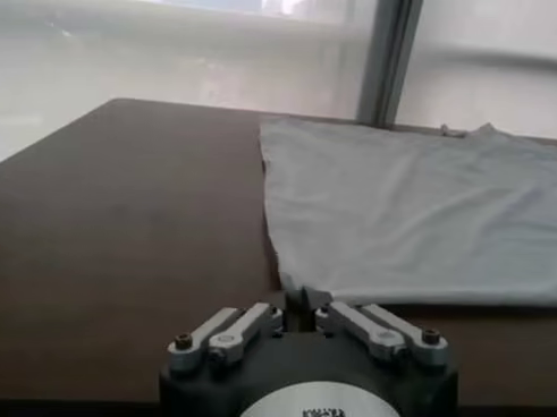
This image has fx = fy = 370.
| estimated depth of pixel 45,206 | 31.0 centimeters |
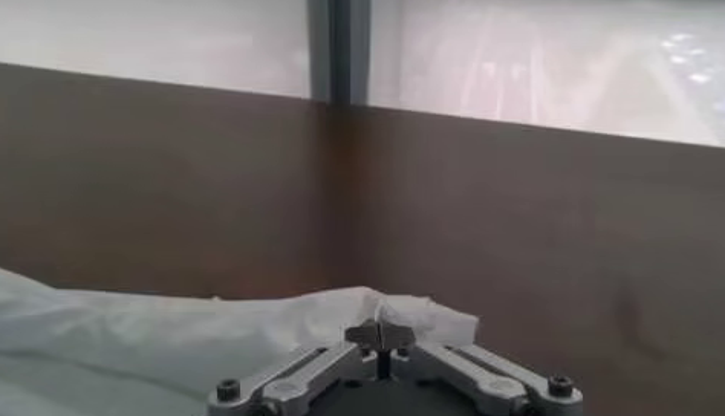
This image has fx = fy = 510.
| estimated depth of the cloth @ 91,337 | 29.5 centimeters |
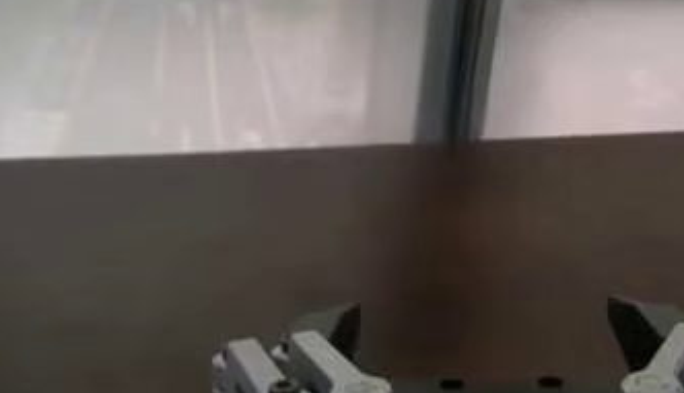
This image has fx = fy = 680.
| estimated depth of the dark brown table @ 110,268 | 52.5 centimeters |
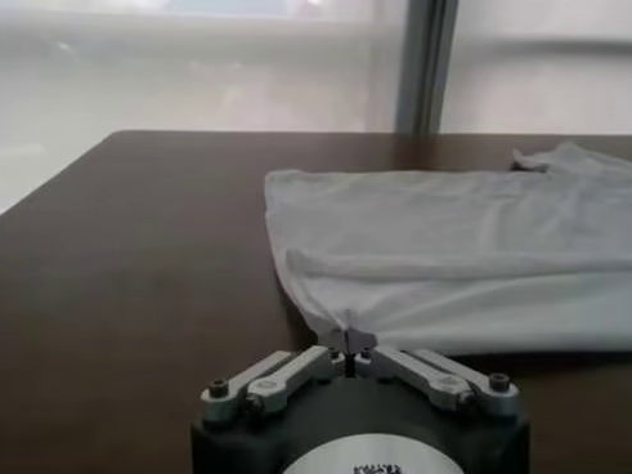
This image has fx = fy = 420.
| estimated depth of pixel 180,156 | 57.3 centimeters |
